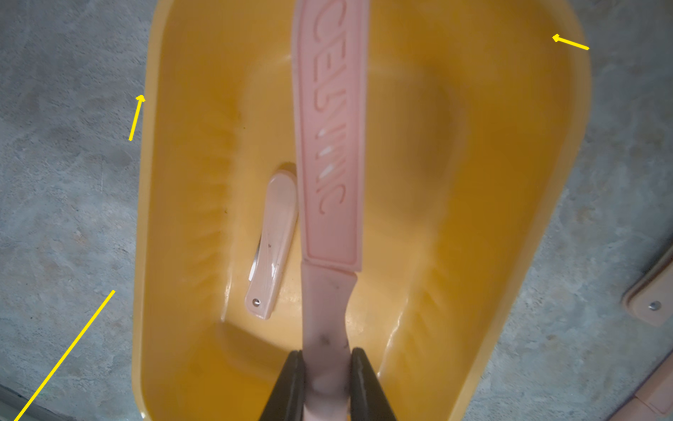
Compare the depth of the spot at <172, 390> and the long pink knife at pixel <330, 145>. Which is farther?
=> the spot at <172, 390>
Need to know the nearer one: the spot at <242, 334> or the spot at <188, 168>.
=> the spot at <188, 168>
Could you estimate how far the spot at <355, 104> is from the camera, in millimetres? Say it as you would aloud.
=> sixty-five millimetres
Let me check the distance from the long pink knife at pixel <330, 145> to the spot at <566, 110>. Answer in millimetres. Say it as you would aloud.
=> eighty-nine millimetres
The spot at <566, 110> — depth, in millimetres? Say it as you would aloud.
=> ninety-one millimetres
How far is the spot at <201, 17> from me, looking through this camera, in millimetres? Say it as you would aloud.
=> one hundred seven millimetres
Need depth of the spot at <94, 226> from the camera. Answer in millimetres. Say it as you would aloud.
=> one hundred eighty-nine millimetres
